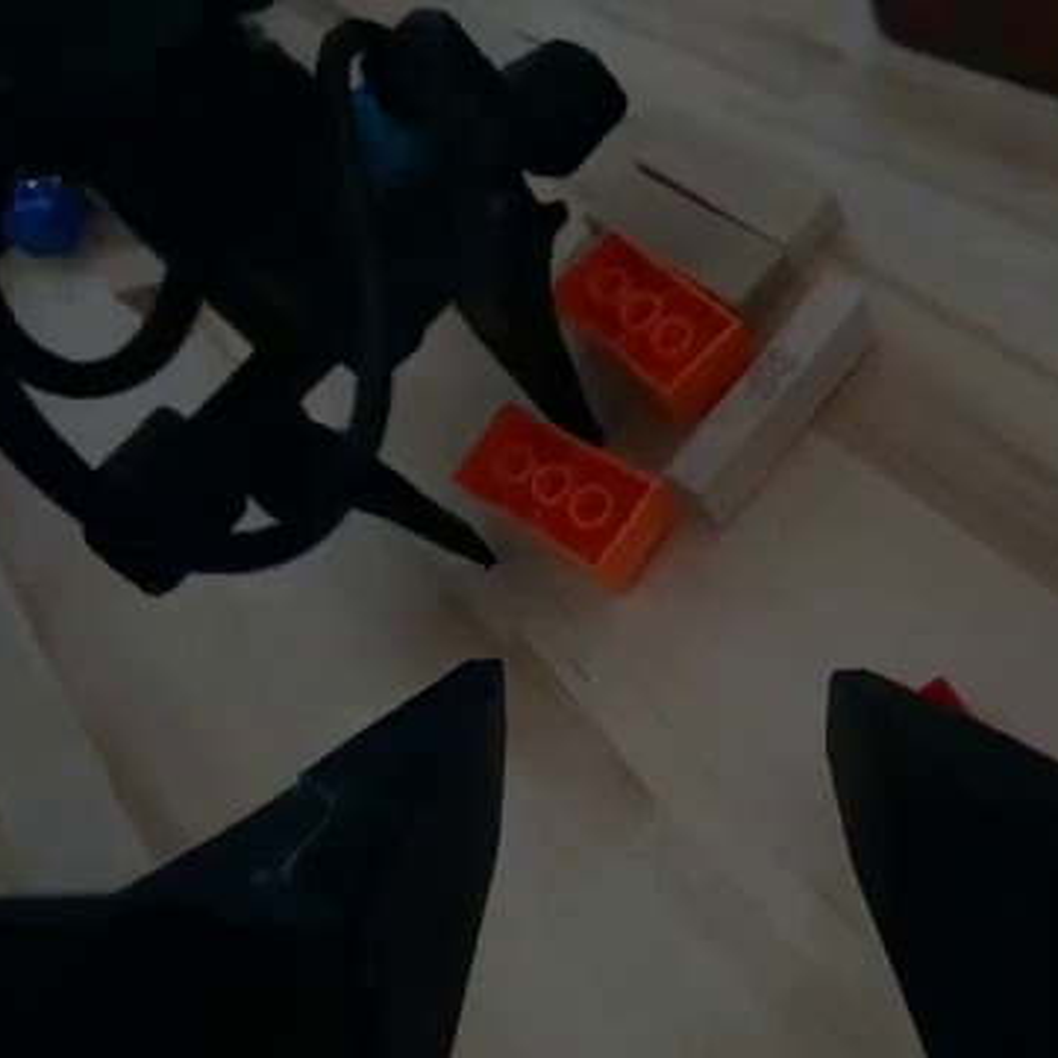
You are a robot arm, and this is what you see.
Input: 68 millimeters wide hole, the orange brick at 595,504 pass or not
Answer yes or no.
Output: yes
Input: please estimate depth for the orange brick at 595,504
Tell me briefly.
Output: Close to 284 millimeters.
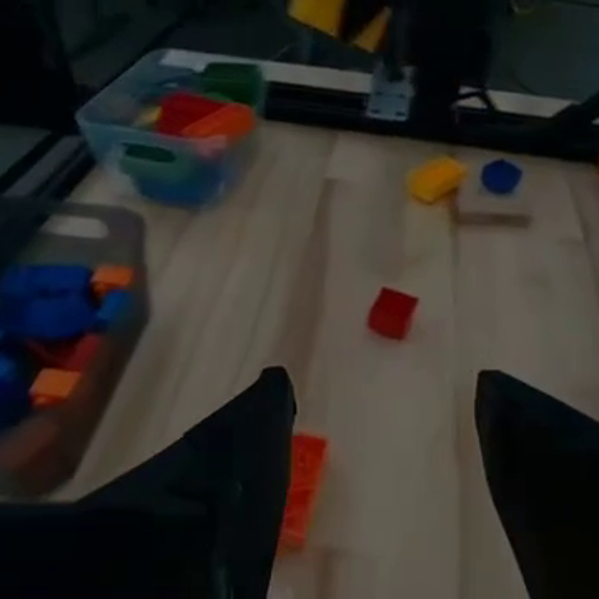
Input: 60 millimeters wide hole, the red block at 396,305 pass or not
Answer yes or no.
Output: yes
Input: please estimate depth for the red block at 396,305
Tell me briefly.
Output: Close to 430 millimeters.
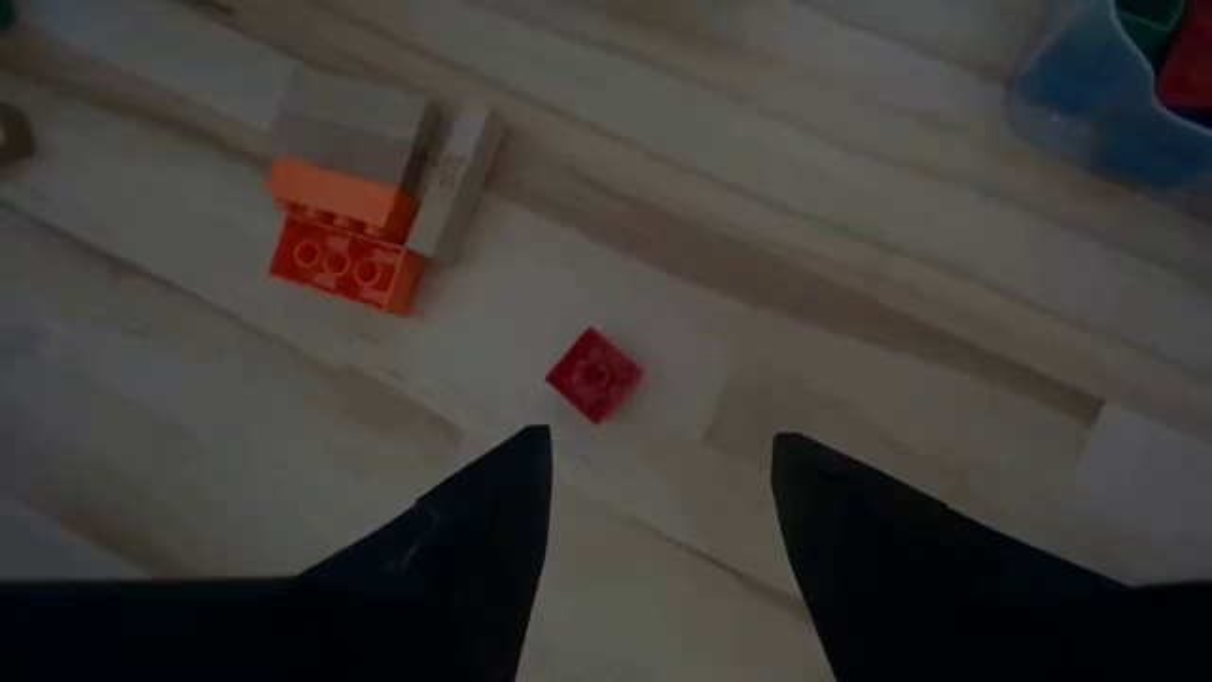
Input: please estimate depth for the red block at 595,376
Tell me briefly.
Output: Close to 274 millimeters.
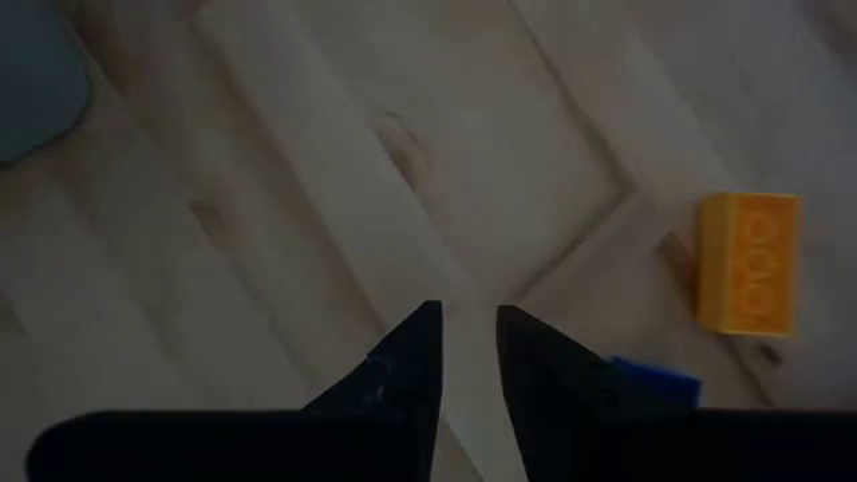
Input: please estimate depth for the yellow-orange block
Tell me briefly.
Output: Close to 196 millimeters.
